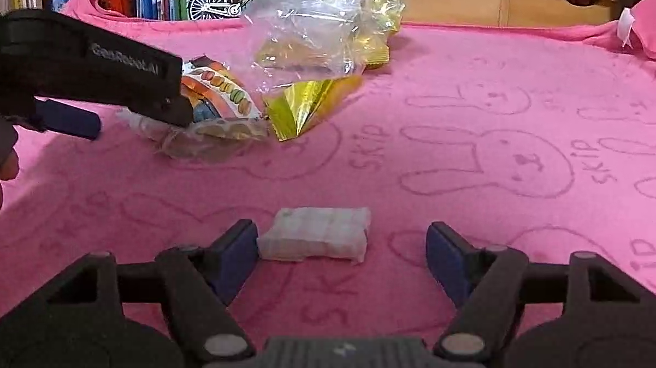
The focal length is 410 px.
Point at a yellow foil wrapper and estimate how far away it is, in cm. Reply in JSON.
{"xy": [303, 104], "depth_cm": 25.8}
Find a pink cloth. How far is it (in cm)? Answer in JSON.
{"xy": [531, 143], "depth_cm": 23.9}
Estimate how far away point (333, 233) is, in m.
0.155
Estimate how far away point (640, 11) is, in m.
0.392
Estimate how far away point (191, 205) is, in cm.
18.5
